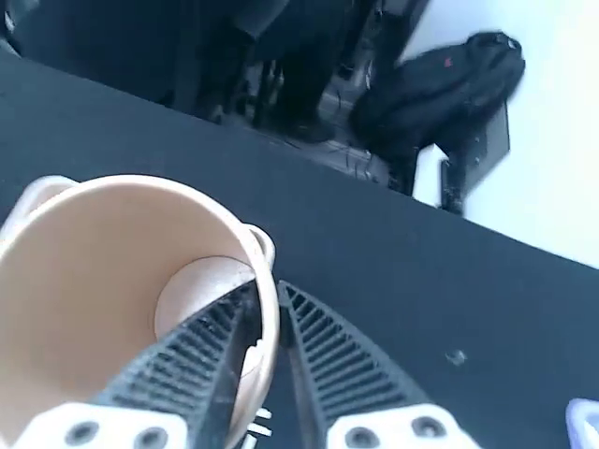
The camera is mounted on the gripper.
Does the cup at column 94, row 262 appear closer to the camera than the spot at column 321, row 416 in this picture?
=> Nope.
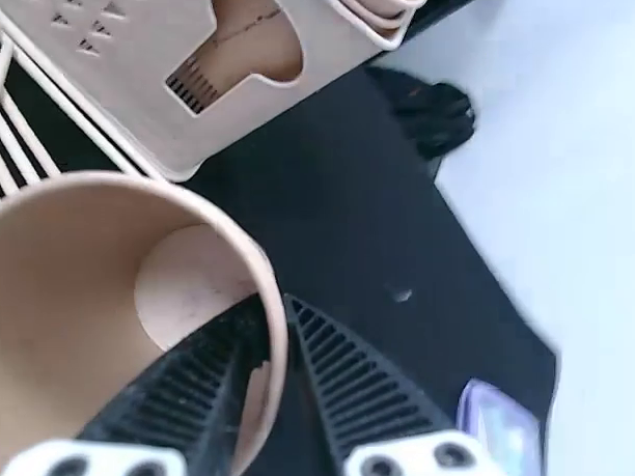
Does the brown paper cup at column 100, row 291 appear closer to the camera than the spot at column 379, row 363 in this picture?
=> Nope.
